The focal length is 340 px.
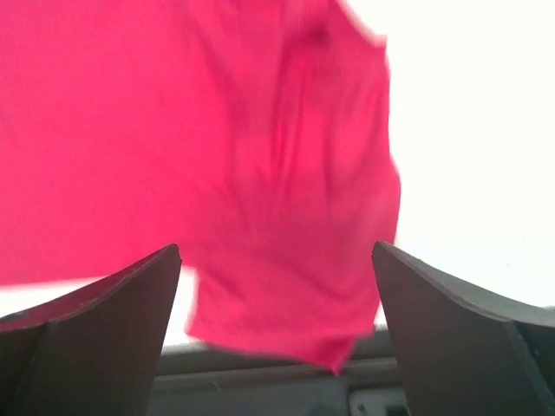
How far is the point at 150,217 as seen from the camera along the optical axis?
0.304 metres

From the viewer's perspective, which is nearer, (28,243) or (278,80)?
(278,80)

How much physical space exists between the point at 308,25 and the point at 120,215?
0.759 ft

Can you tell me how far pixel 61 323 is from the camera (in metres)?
0.070

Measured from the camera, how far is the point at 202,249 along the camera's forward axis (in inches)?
11.72

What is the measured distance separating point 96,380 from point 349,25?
11.14 inches

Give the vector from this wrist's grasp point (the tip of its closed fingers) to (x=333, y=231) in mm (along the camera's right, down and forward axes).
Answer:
(47, -2, 132)

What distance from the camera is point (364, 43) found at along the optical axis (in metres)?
0.267

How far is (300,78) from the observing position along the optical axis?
27.8 cm

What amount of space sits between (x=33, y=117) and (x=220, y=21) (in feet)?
0.654

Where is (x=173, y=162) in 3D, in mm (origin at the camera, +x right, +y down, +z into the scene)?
(-94, -45, 300)

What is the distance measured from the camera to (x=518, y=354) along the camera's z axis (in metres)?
0.061

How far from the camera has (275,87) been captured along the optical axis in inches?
11.14

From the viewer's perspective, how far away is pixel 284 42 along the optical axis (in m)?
0.279

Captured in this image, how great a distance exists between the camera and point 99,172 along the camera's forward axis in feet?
1.018

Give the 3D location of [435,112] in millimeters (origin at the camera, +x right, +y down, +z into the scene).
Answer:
(128, -82, 273)

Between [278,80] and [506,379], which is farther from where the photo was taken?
[278,80]

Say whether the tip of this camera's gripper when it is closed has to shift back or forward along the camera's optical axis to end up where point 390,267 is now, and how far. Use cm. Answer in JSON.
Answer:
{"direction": "back", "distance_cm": 2.1}

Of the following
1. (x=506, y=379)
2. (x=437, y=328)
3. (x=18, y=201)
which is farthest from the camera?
(x=18, y=201)

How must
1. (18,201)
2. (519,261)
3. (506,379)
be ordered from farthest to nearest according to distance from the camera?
1. (18,201)
2. (519,261)
3. (506,379)

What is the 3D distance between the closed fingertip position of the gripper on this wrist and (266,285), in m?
0.150

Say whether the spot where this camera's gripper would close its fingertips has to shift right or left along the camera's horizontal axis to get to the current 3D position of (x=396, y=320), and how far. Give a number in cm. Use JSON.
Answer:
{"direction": "right", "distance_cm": 4.4}

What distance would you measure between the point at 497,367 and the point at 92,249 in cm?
32.9

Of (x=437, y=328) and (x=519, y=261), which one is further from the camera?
(x=519, y=261)

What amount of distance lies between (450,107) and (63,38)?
13.72 inches

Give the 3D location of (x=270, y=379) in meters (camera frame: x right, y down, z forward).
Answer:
(-0.007, 0.147, 0.298)

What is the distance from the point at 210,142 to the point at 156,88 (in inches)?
2.76
